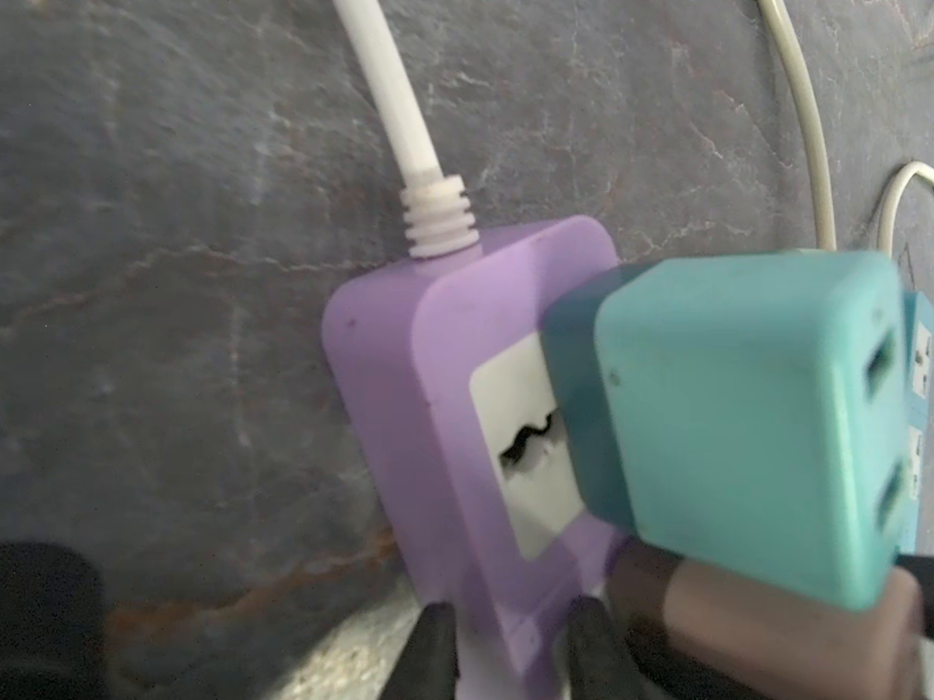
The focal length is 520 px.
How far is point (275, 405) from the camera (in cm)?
9.1
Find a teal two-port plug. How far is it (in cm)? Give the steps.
Location: (744, 410)
Edge pixels: (712, 565), (744, 255)
Span in the image = √((744 - 712)² + (565 - 255)²) = 312 px
True span ≈ 4.2 cm
Depth = focal length · true span / span in the image = 520 · 4.2 / 312 = 7.0 cm
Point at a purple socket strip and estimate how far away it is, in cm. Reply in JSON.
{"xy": [415, 361], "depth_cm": 7.4}
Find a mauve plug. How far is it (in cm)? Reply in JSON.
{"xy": [785, 626], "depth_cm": 8.0}
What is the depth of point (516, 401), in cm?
8.6
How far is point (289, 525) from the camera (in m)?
0.09
